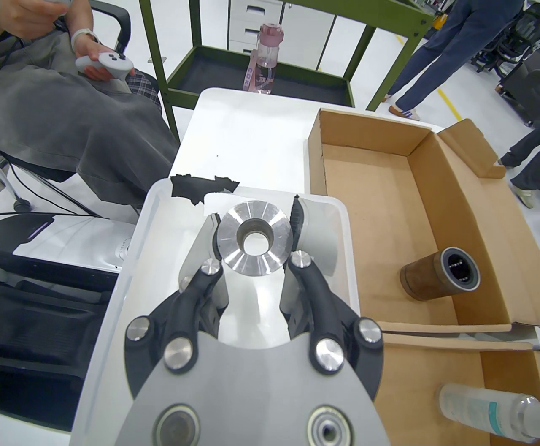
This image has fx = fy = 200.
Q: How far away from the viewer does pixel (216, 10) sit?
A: Approximately 218.5 centimetres
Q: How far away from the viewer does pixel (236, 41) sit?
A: Approximately 148.3 centimetres
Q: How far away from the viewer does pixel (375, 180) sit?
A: Approximately 35.3 centimetres
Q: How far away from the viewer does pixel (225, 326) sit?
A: Approximately 23.0 centimetres
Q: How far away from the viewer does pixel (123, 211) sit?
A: Approximately 85.4 centimetres
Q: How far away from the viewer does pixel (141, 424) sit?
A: Approximately 4.2 centimetres
